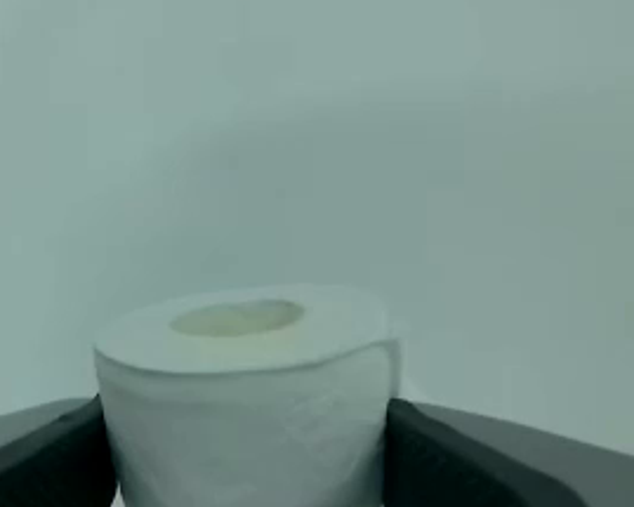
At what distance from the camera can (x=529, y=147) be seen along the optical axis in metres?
0.249

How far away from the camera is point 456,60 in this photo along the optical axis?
0.261 meters

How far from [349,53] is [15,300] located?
1.831ft

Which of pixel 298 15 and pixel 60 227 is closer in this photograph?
pixel 298 15

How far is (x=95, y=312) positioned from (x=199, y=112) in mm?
260

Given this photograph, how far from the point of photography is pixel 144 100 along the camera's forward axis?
343mm

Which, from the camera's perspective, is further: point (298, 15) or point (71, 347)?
point (71, 347)

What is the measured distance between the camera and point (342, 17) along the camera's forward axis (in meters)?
0.284

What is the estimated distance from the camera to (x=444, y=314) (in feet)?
0.879

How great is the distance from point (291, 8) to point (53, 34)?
42.3cm

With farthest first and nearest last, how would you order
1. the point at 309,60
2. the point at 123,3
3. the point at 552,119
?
the point at 123,3 → the point at 309,60 → the point at 552,119

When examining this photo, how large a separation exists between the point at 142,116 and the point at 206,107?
87mm

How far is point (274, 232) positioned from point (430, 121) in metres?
0.155

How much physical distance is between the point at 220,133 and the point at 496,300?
10.79 inches

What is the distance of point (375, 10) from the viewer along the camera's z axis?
0.276 m

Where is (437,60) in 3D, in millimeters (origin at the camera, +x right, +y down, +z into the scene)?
(102, -153, 265)

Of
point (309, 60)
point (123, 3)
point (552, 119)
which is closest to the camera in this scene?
point (552, 119)

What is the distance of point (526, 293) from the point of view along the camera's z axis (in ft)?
0.827

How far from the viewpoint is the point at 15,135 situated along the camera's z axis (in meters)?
0.423

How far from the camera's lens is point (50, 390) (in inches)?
15.22

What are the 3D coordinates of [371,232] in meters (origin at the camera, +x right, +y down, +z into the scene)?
(0.043, -0.016, 0.281)

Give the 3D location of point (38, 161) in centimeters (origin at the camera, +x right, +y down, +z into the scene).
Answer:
(-39.5, -12.9, 40.0)

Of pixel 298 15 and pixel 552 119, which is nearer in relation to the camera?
pixel 552 119
